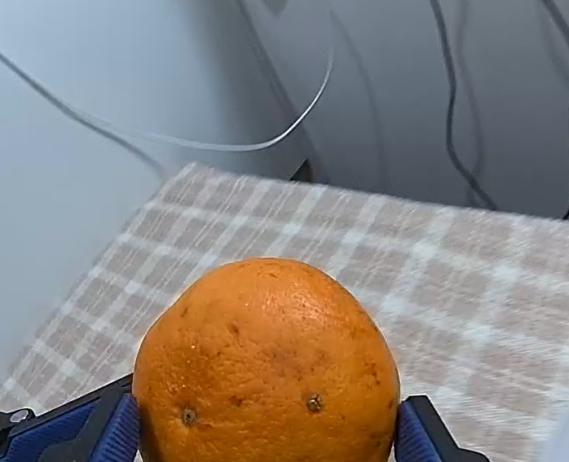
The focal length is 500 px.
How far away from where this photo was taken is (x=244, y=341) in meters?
0.10

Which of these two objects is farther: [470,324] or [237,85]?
[237,85]

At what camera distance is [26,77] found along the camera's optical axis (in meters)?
0.34

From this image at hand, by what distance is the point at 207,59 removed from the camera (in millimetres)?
485

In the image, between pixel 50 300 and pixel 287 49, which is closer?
pixel 50 300

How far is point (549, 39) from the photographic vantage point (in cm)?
34.6

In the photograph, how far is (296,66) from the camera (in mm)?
524

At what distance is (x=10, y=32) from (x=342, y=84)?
1.076 feet

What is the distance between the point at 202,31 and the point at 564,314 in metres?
0.42

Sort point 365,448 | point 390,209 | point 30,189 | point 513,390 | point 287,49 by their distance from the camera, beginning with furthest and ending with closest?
point 287,49, point 30,189, point 390,209, point 513,390, point 365,448

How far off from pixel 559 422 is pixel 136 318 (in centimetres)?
27.4

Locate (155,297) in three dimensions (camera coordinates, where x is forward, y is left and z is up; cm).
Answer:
(34.4, 9.1, -4.6)

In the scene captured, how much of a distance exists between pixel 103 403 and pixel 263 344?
0.130 ft

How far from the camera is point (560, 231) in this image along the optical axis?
247 millimetres

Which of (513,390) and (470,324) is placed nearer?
(513,390)

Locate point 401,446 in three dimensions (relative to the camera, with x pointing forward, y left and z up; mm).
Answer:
(109, -28, -51)

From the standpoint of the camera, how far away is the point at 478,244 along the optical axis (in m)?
0.26

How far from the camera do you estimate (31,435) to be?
0.412 ft

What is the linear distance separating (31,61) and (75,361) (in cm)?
23.6

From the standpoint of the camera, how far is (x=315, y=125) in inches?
22.79

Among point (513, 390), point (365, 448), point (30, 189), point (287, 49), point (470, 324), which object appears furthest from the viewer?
point (287, 49)

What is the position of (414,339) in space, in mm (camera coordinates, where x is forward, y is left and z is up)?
(239, -65, -53)

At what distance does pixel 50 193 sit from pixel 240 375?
1.098ft
